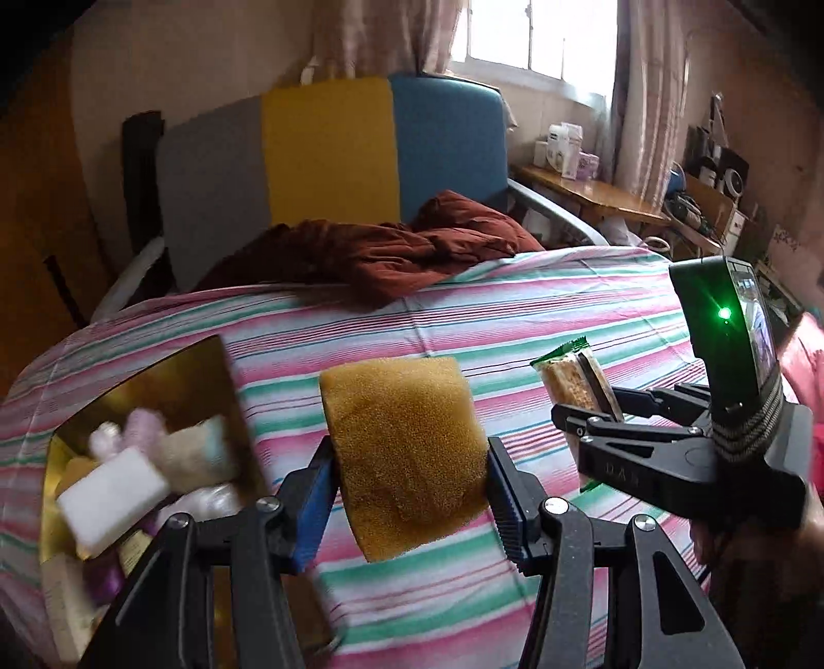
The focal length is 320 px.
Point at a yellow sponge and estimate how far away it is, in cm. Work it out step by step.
Position in the image: (405, 428)
Opposite edges: (339, 467), (485, 436)
Apparent span = sqrt((485 - 339)^2 + (467 - 436)^2) = 149 px
Physical span: about 5.2 cm
Depth = focal length * physical span / apparent span = 320 * 5.2 / 149 = 11.2 cm
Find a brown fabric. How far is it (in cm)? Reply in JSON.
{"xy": [387, 261], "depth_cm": 39.2}
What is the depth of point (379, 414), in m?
0.110
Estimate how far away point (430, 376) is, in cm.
12.0
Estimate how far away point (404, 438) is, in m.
0.106
